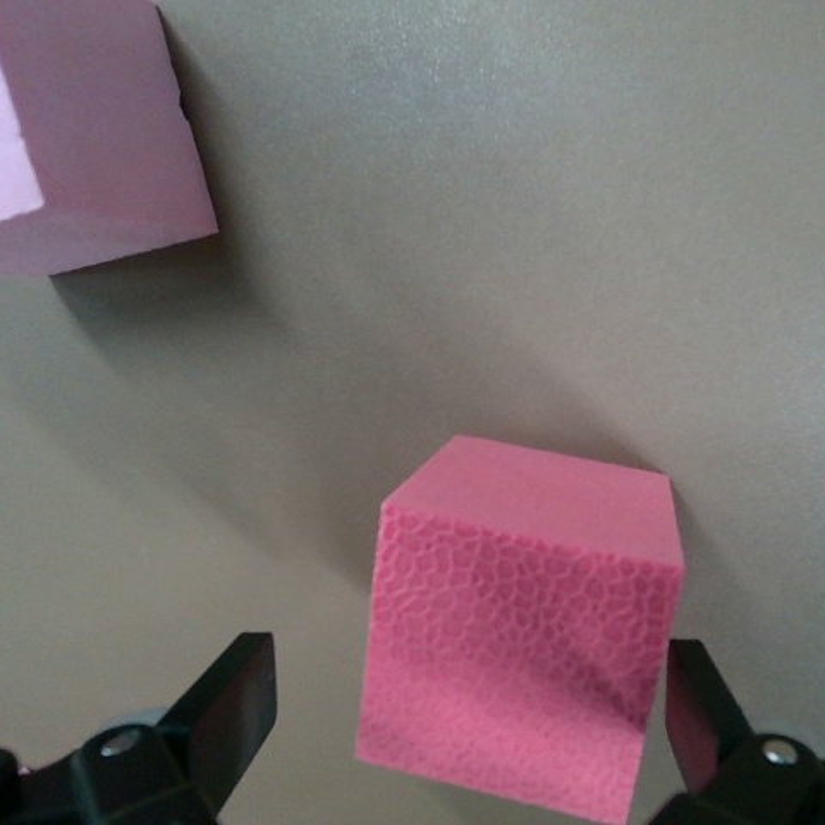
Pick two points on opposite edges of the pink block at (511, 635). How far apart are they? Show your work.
Actual size: about 7.9 cm
Edges: (479, 789), (551, 454)
Size in pixels = sqrt((551 - 479)^2 + (789 - 454)^2) = 343 px
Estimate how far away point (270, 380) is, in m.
0.192
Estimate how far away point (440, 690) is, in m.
0.134
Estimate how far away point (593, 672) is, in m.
0.128
